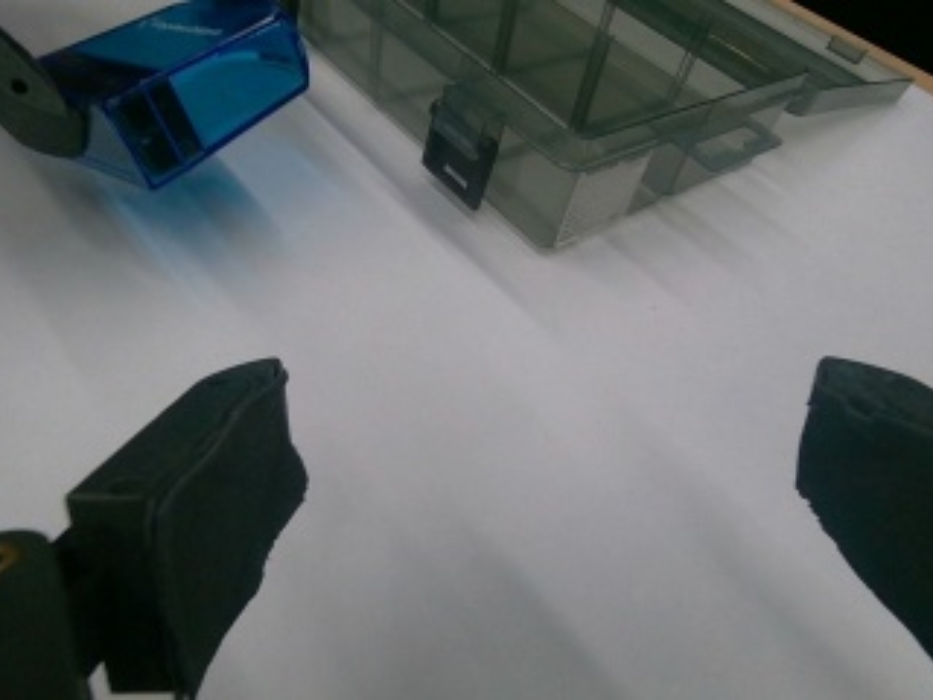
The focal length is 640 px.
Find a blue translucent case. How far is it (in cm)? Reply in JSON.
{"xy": [179, 80], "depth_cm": 14.6}
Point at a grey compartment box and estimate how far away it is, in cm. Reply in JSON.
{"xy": [581, 106], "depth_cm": 24.2}
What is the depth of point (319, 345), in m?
0.162
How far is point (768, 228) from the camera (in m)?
0.235
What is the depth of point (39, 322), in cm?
15.1
